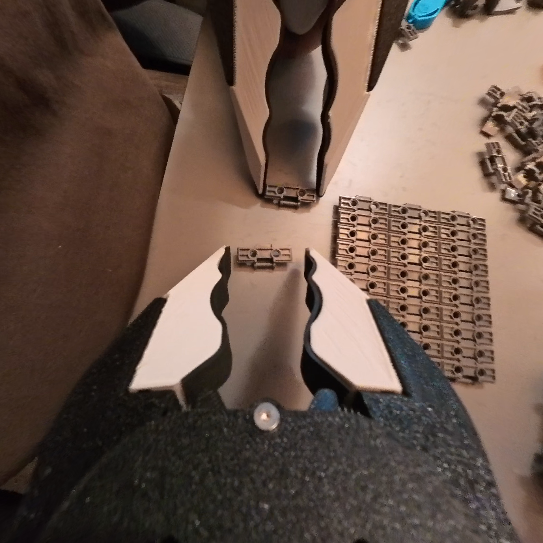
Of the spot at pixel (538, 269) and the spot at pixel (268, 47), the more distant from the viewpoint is the spot at pixel (538, 269).
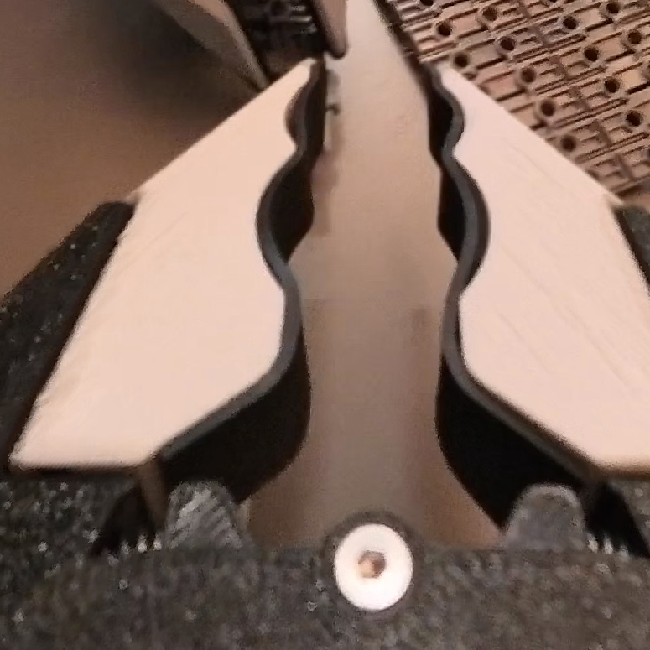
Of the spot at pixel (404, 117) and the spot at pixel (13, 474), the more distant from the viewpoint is the spot at pixel (404, 117).
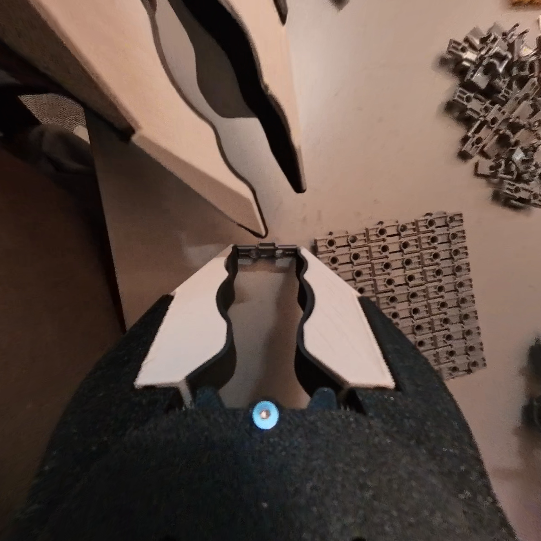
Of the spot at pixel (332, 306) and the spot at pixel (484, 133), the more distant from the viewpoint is the spot at pixel (484, 133).
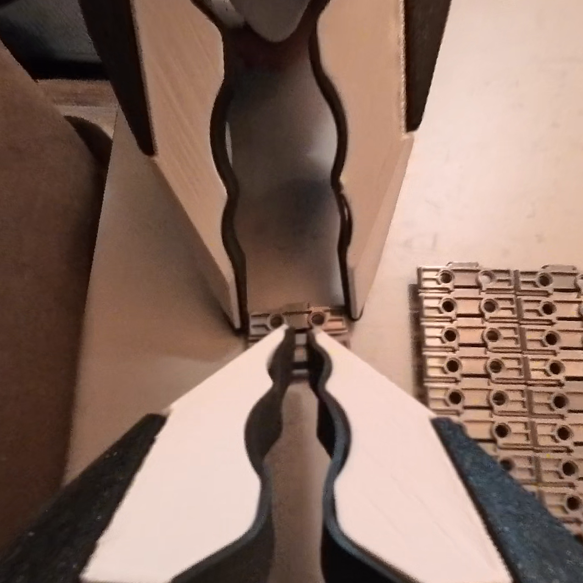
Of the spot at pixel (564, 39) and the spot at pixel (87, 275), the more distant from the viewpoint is the spot at pixel (564, 39).
